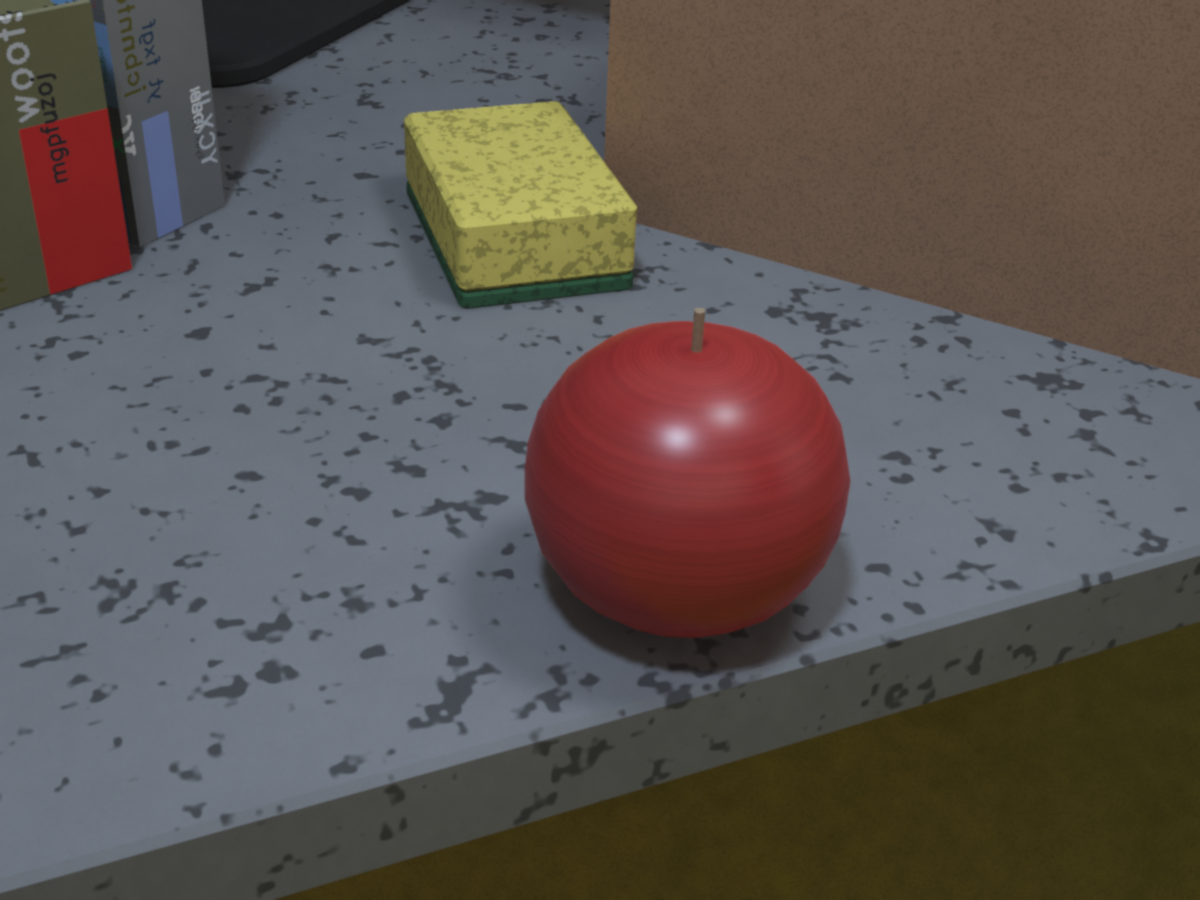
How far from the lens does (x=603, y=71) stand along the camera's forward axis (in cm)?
68.7

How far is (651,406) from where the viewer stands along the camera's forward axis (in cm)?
33.7

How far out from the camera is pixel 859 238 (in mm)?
520

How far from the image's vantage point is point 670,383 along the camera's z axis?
0.340 metres

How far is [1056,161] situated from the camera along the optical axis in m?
0.474

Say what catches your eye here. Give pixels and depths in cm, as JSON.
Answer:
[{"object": "sponge", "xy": [518, 204], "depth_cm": 49.9}]

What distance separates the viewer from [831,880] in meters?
1.222

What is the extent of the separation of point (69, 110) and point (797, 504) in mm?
278

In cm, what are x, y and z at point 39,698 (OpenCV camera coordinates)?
(-12.8, 5.7, 35.1)

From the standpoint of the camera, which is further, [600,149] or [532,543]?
[600,149]

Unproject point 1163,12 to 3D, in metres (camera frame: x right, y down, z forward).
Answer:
(0.161, -0.125, 0.437)

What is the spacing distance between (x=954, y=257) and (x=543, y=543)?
0.215 m

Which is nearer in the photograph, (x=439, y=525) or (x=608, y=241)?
(x=439, y=525)

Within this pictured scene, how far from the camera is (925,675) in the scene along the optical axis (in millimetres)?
393

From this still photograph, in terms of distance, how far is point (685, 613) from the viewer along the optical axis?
34.5 centimetres

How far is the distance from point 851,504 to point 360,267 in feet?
0.654

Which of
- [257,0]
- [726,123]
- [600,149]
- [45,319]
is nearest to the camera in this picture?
[45,319]

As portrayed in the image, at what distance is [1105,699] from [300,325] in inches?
43.46
